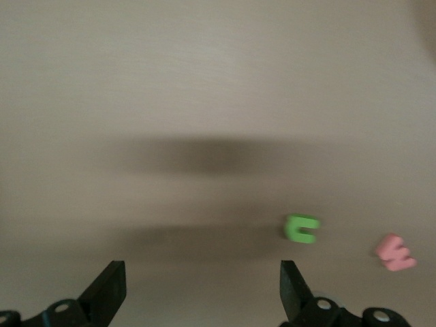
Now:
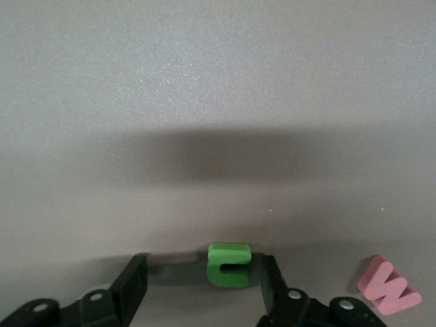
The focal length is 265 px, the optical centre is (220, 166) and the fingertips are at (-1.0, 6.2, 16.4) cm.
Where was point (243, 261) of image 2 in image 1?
[313, 226]
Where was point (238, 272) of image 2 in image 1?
[308, 233]
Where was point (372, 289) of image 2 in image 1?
[386, 254]
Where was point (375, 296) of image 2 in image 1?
[388, 258]
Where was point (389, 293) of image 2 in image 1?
[397, 257]
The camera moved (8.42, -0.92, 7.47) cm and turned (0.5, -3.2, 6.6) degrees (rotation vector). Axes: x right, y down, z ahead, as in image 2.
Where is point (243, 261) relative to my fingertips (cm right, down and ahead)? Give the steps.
In image 1: (313, 226)
Lens distortion: small
Corrected for the turn = (313, 226) rotated by (-0.5, 3.2, -6.6) degrees = (337, 218)
Disparity in x = 337 − 243 = 94 px
Pixels from centre = 337 − 220 = 117 px
Depth = (focal length × move right − pixels from centre × move ahead) / disparity = (265 × 8.42 − 117 × 7.47) / 94 = (2231.3 − 873.99) / 94 = 1357.31 / 94 = 14.4 cm
Right of the camera = (x − centre x) × depth / focal length = (243 − 220) × 14.4 / 265 = 1.2 cm
Down from the camera = (y − centre y) × depth / focal length = (261 − 166) × 14.4 / 265 = 5.2 cm
From the fingertips = (right, down, depth) − fingertips = (1.2, 5.2, 14.4) − (-1.0, 6.2, 16.4) = (2.2, -1.0, -2.0) cm
Between the fingers? maybe
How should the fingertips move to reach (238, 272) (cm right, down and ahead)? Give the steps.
In image 1: (308, 233)
Lens distortion: small
Corrected for the turn = (308, 233) rotated by (-0.5, 3.2, -6.6) degrees = (332, 225)
Disparity in x = 332 − 238 = 94 px
Pixels from centre = 332 − 220 = 112 px
Depth = (focal length × move right − pixels from centre × move ahead) / disparity = (265 × 8.42 − 112 × 7.47) / 94 = (2231.3 − 836.64) / 94 = 1394.66 / 94 = 14.8 cm
Right of the camera = (x − centre x) × depth / focal length = (238 − 220) × 14.8 / 265 = 1.0 cm
Down from the camera = (y − centre y) × depth / focal length = (272 − 166) × 14.8 / 265 = 5.9 cm
From the fingertips = (right, down, depth) − fingertips = (1.0, 5.9, 14.8) − (-1.0, 6.2, 16.4) = (2.0, -0.3, -1.6) cm
Between the fingers? maybe
